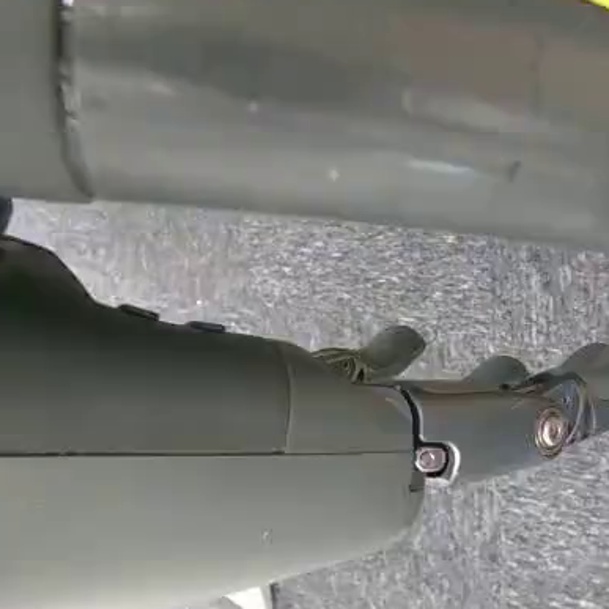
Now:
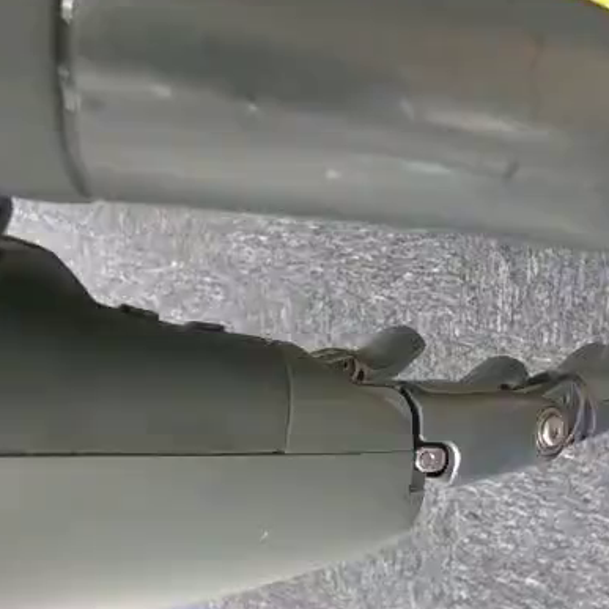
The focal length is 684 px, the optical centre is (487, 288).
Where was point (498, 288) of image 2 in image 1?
[530, 300]
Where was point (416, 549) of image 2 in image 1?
[462, 577]
